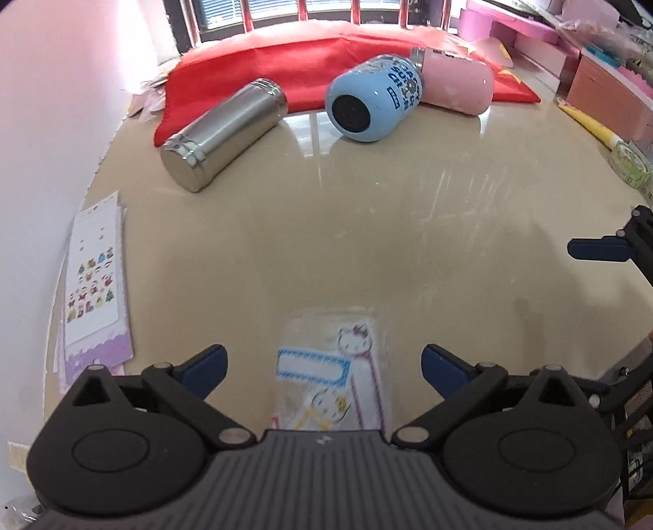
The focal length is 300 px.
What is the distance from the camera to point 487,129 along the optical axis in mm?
337

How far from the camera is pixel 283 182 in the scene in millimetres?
291

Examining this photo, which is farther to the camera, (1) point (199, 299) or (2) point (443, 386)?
(1) point (199, 299)

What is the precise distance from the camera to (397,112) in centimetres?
27.7

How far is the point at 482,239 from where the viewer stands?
0.25 meters

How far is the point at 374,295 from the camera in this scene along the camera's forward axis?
22.6 cm

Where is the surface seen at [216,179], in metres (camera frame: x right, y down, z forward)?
(-0.117, -0.100, 0.301)

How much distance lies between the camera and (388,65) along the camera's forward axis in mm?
271

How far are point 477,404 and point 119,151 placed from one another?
51.7cm

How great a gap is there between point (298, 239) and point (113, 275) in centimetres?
18.4

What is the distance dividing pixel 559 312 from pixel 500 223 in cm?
10.2

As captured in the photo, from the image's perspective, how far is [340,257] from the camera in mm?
244

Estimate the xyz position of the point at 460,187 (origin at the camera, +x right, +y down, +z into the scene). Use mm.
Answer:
(135, -87, 280)

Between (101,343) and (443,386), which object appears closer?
(443,386)

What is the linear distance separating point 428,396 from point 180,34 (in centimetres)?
89.6

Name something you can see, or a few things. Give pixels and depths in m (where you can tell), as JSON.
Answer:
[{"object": "blue printed cup", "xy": [376, 104], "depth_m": 0.262}, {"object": "beige table", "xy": [367, 245], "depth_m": 0.248}, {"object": "red cloth", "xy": [327, 57], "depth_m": 0.410}, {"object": "clear sticker packet", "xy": [333, 379]}, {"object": "pink cup", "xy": [455, 84], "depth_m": 0.307}, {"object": "steel cup", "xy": [223, 135], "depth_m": 0.271}]

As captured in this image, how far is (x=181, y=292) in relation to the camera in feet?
0.77

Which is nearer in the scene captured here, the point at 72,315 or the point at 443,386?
the point at 443,386
